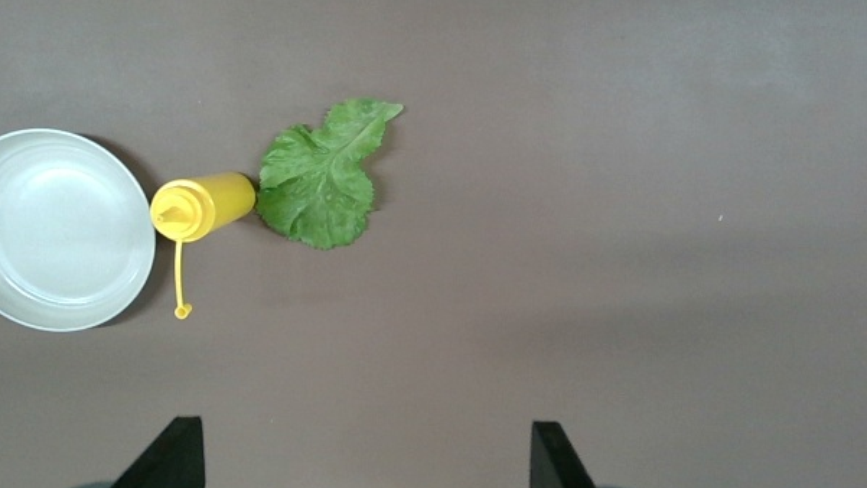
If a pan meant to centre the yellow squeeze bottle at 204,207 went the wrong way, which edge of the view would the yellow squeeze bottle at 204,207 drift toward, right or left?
left
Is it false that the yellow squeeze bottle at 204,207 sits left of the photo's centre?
no
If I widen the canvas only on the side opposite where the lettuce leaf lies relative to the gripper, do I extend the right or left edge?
right
